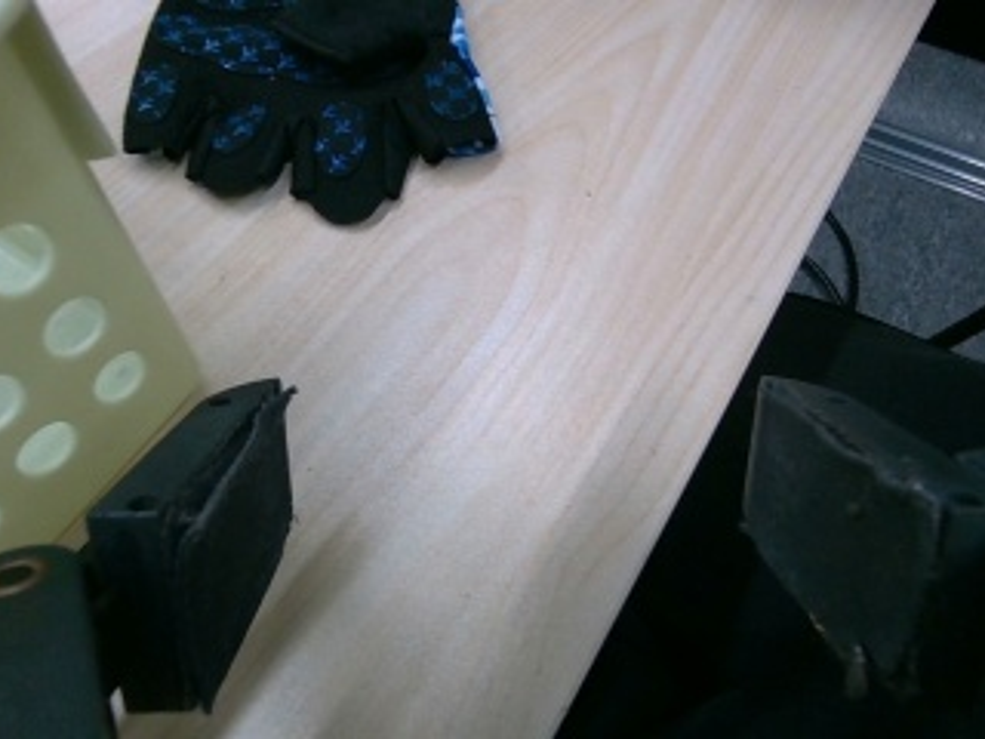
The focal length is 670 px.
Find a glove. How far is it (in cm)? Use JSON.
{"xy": [266, 90], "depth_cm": 16.8}
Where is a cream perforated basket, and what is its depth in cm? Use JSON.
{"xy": [7, 367], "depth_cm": 8.9}
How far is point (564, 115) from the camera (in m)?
0.17
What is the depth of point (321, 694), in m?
0.11
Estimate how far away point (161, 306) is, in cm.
11.2
